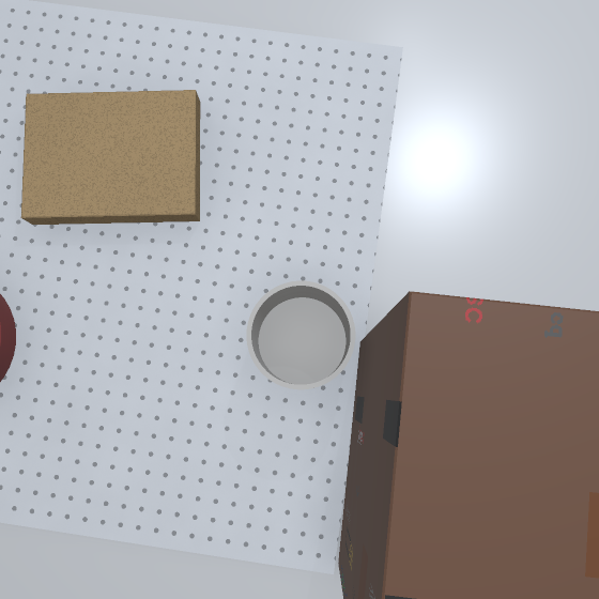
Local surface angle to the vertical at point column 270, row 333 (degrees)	90 degrees
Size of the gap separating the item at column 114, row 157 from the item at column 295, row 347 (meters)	0.08 m
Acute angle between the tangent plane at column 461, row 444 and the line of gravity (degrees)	90 degrees
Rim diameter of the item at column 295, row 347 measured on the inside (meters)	0.06 m
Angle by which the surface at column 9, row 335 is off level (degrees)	90 degrees
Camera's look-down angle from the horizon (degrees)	82 degrees
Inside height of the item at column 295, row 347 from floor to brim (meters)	0.05 m
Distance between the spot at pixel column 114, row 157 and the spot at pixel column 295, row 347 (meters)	0.19 m
